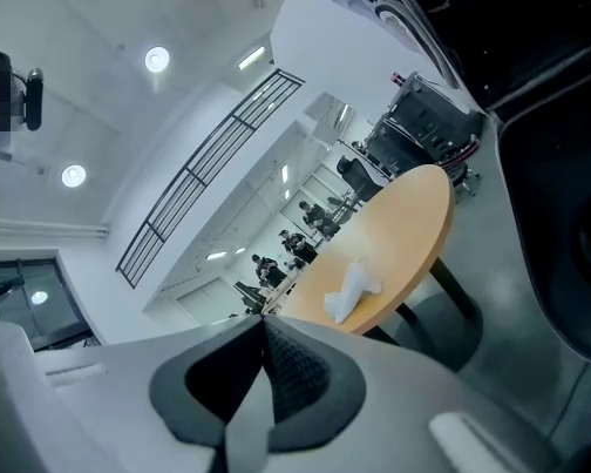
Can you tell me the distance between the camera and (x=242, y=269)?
5.923 meters

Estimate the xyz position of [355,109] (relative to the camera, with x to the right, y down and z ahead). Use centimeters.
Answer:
(104.4, -204.6, 251.1)

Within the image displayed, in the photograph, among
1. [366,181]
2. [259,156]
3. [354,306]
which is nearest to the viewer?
[354,306]

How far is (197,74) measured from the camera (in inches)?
95.89

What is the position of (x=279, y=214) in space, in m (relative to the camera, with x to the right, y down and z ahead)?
(-0.526, -0.753, 5.921)

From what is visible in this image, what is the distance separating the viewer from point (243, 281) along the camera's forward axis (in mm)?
5966

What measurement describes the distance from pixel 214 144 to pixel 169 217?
157.7 centimetres

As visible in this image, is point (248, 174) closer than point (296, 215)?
Yes

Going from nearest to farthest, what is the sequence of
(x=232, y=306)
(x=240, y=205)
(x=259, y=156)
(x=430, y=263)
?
(x=430, y=263)
(x=259, y=156)
(x=240, y=205)
(x=232, y=306)

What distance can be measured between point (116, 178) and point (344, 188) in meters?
6.394

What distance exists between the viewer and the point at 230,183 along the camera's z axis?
264.7cm

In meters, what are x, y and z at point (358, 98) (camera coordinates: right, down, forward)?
(1.022, -2.087, 2.272)

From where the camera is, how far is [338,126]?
14.317 feet

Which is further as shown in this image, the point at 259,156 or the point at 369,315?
the point at 259,156

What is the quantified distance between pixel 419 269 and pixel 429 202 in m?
0.231

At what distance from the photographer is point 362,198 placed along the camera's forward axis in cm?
217.3

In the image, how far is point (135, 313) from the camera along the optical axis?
2.646 m

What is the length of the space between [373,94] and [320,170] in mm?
3900

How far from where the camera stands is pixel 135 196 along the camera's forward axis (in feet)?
8.792

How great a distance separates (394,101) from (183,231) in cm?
345.0

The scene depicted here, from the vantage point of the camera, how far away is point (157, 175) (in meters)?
2.697

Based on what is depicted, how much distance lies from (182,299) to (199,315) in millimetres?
659

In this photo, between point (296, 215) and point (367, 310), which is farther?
point (296, 215)
